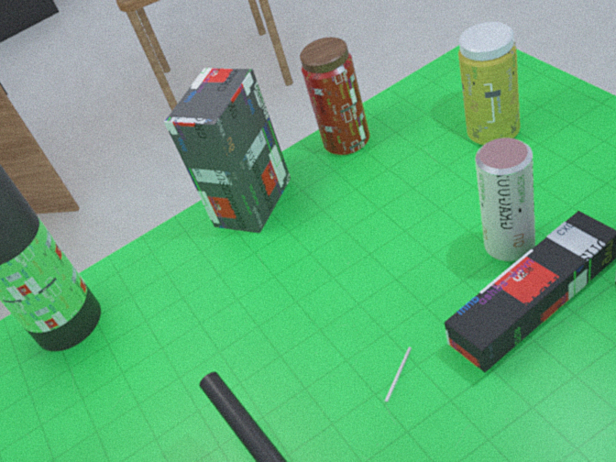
### Of the box at (x=532, y=290) and the surface at (x=198, y=204), which has the smaller depth?
the box at (x=532, y=290)

### Depth to the can at (x=506, y=198), please. [centimetres] No need to be exact.
around 71 centimetres

### How far away does the surface at (x=356, y=148) sit from the point where this was shot in centimetres? No need to be exact.
around 96 centimetres

### how far between the can at (x=506, y=198) and the box at (x=532, y=290)
[centimetres] No need to be exact.
around 9 centimetres

### What's the distance from my viewpoint to the surface at (x=63, y=231) in centimetres? No need to be exact.
around 214 centimetres

### Need depth of the bottle at (x=2, y=238) from the camera. [centimetres] No need to be exact.
around 72 centimetres

